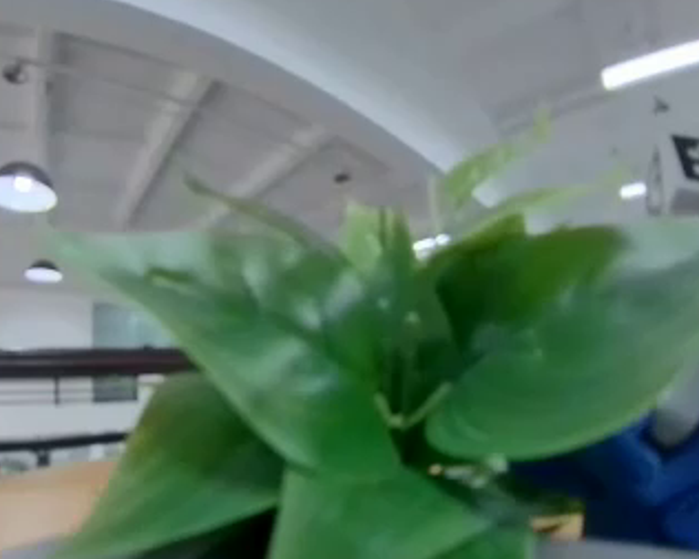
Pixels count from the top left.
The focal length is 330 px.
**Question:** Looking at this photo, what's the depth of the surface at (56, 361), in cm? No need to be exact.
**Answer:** about 59 cm

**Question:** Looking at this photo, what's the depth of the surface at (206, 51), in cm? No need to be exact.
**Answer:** about 114 cm

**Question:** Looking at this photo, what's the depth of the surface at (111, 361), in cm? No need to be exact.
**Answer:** about 69 cm

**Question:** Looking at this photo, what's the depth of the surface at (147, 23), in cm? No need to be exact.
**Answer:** about 93 cm

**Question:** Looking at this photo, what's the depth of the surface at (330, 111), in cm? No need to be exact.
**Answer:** about 164 cm

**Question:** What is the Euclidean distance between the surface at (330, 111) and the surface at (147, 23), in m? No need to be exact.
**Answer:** about 0.94 m

